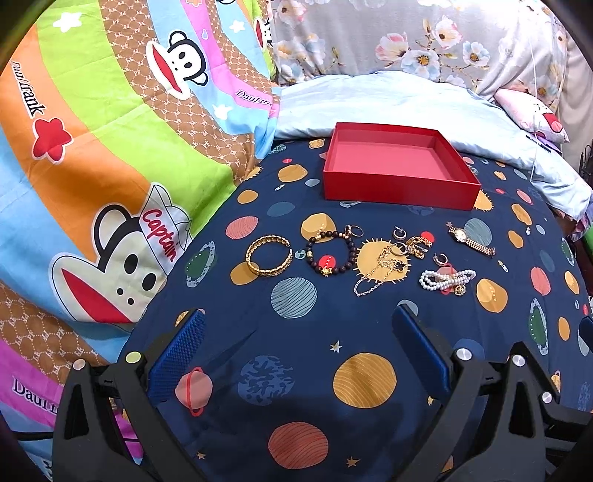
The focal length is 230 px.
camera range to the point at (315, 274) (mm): 249
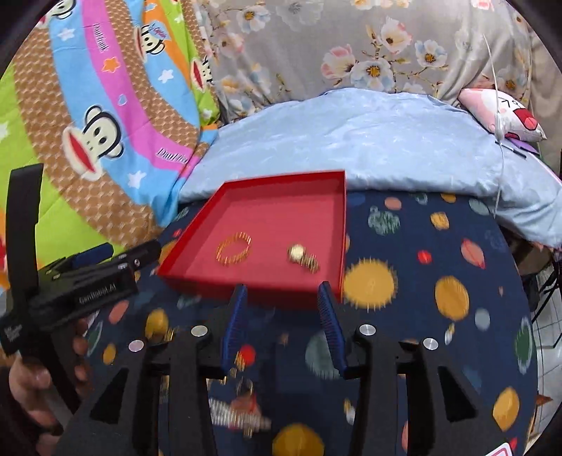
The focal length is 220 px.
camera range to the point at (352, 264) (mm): 264
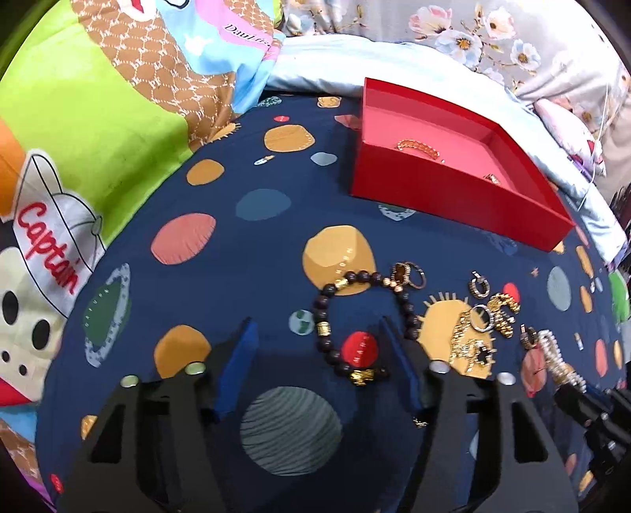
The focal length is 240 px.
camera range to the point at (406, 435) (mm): 93
